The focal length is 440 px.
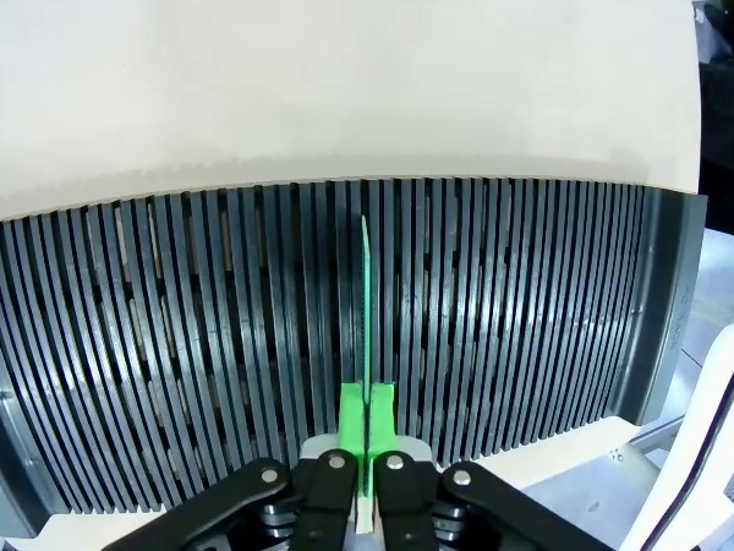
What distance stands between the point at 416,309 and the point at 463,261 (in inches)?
1.36

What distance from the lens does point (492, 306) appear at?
0.236 m

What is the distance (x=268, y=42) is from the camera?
0.186 meters

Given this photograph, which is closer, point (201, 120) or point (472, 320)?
point (201, 120)

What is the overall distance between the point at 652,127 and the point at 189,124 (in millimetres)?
308

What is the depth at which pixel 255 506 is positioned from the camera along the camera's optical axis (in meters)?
0.089

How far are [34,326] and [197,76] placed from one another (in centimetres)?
14.6

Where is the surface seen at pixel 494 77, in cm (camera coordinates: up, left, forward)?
(11.2, -7.2, 22.3)

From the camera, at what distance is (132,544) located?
6.9 cm

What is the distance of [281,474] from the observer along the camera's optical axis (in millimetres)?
98

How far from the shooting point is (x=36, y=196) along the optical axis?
0.172 m

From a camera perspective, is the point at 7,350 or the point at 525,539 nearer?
the point at 525,539

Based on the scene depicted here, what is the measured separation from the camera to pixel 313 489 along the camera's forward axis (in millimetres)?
93

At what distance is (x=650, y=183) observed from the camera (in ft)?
0.903

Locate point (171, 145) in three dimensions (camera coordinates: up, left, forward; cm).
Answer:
(6.3, 9.2, 18.8)

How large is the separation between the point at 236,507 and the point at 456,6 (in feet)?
0.804

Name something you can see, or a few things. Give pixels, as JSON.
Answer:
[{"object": "board", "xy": [365, 293]}]

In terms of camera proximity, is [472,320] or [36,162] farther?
[472,320]
